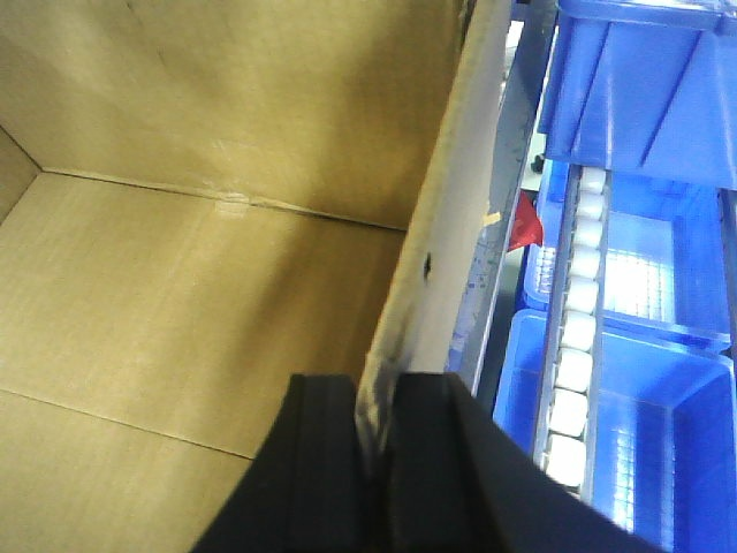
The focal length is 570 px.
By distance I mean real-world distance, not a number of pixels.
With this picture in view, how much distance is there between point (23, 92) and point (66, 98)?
0.028 metres

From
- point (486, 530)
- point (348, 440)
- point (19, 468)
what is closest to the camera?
point (486, 530)

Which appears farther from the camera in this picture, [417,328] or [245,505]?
[417,328]

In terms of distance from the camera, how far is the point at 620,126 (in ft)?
1.710

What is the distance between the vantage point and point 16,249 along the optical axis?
14.58 inches

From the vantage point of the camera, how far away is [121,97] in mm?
316

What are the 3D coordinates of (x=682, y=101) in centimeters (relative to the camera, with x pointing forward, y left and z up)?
(48.6, -26.6, 13.3)

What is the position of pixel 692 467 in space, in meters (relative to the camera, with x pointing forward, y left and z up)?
(0.896, -0.506, -0.326)

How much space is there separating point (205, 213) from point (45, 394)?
13.8 cm

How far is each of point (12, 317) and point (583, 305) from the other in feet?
1.340

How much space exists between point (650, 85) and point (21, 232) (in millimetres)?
495

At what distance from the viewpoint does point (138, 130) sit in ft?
1.108

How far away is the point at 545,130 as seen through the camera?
1.893 feet

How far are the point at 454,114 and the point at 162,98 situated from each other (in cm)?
23.2

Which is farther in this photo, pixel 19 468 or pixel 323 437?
pixel 19 468

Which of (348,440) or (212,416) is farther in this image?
(212,416)

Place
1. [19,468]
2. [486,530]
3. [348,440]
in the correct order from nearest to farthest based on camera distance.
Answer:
1. [486,530]
2. [348,440]
3. [19,468]

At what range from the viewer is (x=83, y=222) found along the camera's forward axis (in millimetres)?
375

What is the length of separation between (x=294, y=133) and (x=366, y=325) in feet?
0.368

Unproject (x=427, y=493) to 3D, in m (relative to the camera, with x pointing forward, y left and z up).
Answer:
(0.080, -0.008, -0.033)

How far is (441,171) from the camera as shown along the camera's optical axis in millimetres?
116

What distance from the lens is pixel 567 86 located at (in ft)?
1.668

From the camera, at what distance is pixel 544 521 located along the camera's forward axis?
0.221 feet
